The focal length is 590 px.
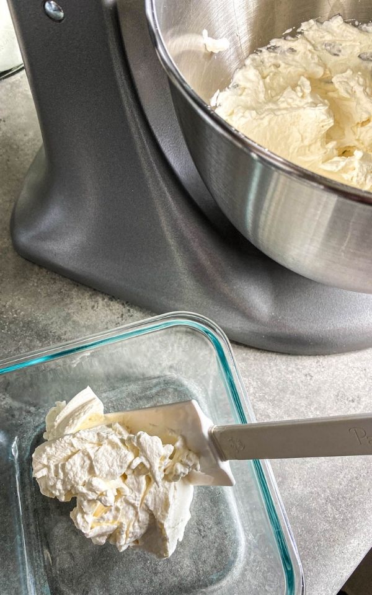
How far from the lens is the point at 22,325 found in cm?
67

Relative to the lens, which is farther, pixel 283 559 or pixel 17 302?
pixel 17 302

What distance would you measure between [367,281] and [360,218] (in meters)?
0.09

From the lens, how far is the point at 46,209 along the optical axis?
669mm

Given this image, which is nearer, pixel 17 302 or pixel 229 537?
pixel 229 537

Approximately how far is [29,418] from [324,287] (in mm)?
341

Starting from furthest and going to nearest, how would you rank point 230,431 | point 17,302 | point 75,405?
point 17,302
point 75,405
point 230,431

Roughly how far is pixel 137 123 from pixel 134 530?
1.18ft

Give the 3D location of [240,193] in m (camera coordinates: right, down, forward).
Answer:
(0.04, -0.08, 0.45)

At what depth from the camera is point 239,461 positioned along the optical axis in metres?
0.57

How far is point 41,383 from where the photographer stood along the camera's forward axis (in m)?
0.62

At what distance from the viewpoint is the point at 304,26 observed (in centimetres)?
65

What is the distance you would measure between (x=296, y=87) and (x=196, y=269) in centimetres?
21

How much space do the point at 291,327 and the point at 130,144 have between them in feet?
0.82

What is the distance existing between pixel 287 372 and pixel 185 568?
9.0 inches

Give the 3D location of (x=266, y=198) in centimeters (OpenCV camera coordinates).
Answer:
(6, -7, 42)

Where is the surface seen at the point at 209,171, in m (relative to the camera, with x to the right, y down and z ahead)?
(0.02, -0.10, 0.48)

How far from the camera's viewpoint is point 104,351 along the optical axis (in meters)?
0.62

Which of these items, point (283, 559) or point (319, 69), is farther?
point (319, 69)

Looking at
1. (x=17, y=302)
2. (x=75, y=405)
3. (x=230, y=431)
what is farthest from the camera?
(x=17, y=302)

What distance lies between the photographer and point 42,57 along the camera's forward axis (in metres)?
0.53

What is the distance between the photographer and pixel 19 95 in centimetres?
87

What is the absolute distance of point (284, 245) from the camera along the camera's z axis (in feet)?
1.56
